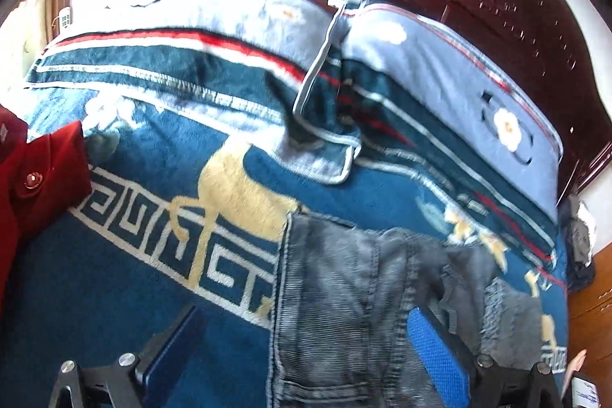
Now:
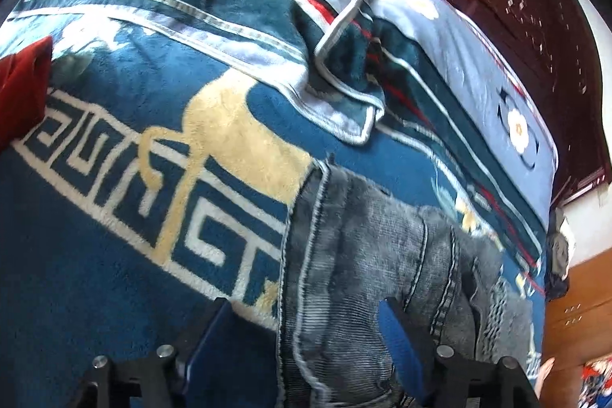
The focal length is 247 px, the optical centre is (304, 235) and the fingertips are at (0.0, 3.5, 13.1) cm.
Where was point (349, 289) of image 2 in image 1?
[316, 301]
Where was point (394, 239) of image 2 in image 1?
[346, 262]
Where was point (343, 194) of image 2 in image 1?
[304, 236]
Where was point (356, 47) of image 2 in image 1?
[326, 97]
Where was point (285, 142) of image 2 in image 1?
[275, 194]
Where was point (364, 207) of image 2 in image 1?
[320, 242]
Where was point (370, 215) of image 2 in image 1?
[326, 247]
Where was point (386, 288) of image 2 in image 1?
[347, 299]
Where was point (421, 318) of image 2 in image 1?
[383, 320]
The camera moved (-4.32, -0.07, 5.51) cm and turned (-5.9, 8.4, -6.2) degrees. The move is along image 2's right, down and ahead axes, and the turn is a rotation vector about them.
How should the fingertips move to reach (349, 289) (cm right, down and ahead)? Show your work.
Match in image 1: (316, 301)
Lens distortion: small
Without the rotation = (316, 301) rotated by (5.9, -8.4, 6.2) degrees = (274, 274)
Disparity in x = 274 − 349 = -75 px
Pixels from centre = 274 − 304 = -30 px
Depth = (focal length × move right − pixels from centre × move ahead) ÷ disparity = (247 × (-4.32) − (-30) × 5.51) ÷ (-75) = (-1067.04 − (-165.3)) ÷ (-75) = -901.74 ÷ (-75) = 12.0 cm
Right of the camera = (x − centre x) × depth ÷ focal length = (349 − 304) × 12.0 ÷ 247 = 2.2 cm
Down from the camera = (y − centre y) × depth ÷ focal length = (289 − 235) × 12.0 ÷ 247 = 2.6 cm
From the fingertips = (right, down, depth) − fingertips = (2.2, 2.6, 12.0) − (0.0, 3.5, 13.1) = (2.2, -0.9, -1.1) cm
Is that point where the fingertips would close? maybe
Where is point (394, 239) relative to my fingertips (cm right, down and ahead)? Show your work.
Match in image 1: (346, 262)
Lens distortion: small
Without the rotation = (346, 262) rotated by (5.9, -8.4, 6.2) degrees = (308, 239)
Disparity in x = 308 − 394 = -86 px
Pixels from centre = 308 − 304 = 4 px
Depth = (focal length × move right − pixels from centre × move ahead) ÷ disparity = (247 × (-4.32) − 4 × 5.51) ÷ (-86) = (-1067.04 − 22.04) ÷ (-86) = -1089.08 ÷ (-86) = 12.7 cm
Right of the camera ≈ 4.8 cm
Down from the camera ≈ 0.2 cm
From the fingertips = (right, down, depth) − fingertips = (4.8, 0.2, 12.7) − (0.0, 3.5, 13.1) = (4.8, -3.3, -0.4) cm
Is that point where the fingertips would close? no
